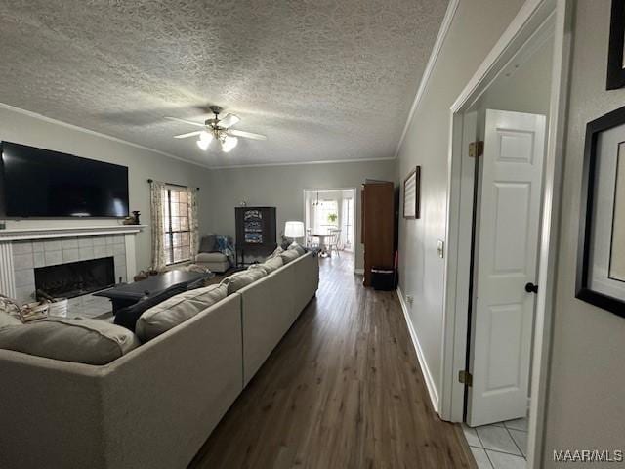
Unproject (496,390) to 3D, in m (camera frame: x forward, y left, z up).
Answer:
(1.63, -1.18, -1.00)

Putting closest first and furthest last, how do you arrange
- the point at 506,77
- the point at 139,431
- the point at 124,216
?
the point at 139,431 → the point at 506,77 → the point at 124,216

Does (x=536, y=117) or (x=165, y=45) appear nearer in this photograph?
(x=536, y=117)

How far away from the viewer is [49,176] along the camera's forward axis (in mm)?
3520

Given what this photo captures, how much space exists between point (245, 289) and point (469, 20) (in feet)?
7.01

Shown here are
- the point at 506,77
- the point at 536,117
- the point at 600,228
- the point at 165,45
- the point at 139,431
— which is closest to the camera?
the point at 600,228

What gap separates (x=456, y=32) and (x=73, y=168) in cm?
500

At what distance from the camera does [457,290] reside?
161 cm

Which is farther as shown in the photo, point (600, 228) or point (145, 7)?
point (145, 7)

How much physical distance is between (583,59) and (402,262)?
367 cm

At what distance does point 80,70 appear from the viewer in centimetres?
235

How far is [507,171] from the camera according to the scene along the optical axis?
1.51m

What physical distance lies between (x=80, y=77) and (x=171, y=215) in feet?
11.9

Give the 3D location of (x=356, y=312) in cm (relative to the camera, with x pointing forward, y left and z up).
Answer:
(355, -62, -109)

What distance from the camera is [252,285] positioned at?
2.03 metres

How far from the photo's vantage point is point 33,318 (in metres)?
2.63

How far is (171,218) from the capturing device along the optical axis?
5.79 m

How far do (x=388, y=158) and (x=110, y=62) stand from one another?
200 inches

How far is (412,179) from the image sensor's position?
2.94 meters

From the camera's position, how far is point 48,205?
3.53 meters

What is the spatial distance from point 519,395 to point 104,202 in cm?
572

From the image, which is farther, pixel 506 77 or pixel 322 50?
pixel 322 50

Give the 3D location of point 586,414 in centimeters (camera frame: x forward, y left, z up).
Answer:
(63, -68, -45)
